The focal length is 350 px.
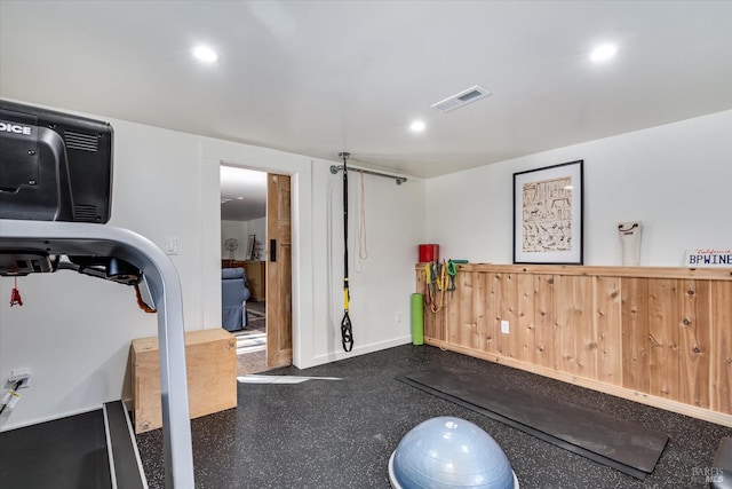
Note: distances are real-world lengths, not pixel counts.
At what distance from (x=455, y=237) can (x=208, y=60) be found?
3395 millimetres

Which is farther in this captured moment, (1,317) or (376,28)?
(1,317)

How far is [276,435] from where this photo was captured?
7.56ft

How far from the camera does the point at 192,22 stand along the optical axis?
1.58 m

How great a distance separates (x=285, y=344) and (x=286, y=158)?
6.51 ft

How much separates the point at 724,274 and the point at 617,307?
729mm

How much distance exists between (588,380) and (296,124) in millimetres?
3367

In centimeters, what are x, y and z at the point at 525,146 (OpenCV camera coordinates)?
(157, -97, 343)

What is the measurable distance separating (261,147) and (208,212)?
2.74 ft

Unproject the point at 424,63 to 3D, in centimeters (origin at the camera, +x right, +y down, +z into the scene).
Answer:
(33, -100, 194)

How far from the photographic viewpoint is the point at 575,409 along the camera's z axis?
8.59ft

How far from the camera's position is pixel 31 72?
6.57ft

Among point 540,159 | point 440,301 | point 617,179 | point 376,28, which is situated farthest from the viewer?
point 440,301

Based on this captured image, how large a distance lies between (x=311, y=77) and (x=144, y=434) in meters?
2.53

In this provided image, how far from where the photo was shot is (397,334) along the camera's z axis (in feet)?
14.8

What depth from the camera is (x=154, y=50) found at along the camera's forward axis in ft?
5.90

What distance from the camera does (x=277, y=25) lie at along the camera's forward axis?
5.28 feet

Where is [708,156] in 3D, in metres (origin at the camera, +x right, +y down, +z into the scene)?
(2.58, -0.66, 2.63)

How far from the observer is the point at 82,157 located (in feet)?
2.36

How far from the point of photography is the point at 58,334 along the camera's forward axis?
2484mm

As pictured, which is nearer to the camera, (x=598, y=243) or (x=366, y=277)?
(x=598, y=243)

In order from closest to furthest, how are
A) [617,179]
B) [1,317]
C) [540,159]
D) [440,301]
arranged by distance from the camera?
[1,317] → [617,179] → [540,159] → [440,301]

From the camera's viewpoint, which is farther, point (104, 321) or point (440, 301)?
point (440, 301)
